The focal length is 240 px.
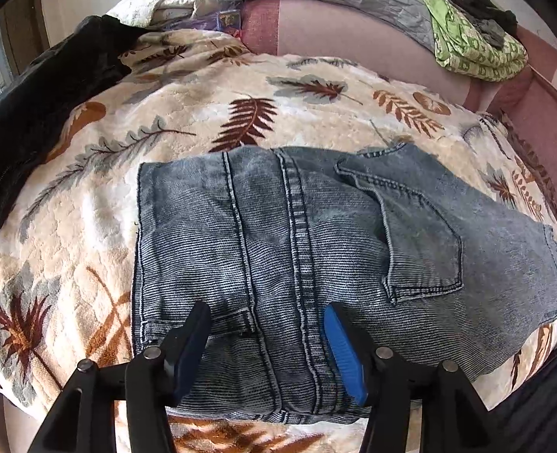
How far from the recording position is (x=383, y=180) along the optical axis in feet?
0.622

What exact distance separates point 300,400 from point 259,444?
0.054m

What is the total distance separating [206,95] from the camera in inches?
11.16

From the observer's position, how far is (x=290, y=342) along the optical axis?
103 millimetres

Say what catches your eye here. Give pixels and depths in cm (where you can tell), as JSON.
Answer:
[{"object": "black garment", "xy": [14, 133]}, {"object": "leaf-print blanket", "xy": [72, 231], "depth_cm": 14.7}, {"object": "green patterned cloth", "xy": [477, 51]}]

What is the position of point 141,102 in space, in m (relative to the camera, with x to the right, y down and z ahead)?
(-0.173, -0.165, 0.242)

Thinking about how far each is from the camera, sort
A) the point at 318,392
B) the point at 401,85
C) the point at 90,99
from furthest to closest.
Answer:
the point at 401,85
the point at 90,99
the point at 318,392

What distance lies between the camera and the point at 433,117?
1.193 ft

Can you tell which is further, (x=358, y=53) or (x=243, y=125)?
(x=358, y=53)

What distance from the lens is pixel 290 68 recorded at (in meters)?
0.396

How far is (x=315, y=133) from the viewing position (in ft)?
0.853

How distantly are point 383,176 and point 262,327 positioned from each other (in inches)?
6.50

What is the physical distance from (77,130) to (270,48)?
0.484 meters

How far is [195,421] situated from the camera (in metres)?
0.097

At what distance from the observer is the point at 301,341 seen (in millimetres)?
104

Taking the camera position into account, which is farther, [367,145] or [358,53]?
[358,53]

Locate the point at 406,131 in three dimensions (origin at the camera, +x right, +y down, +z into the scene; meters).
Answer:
(0.197, -0.148, 0.309)

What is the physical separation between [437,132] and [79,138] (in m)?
0.518
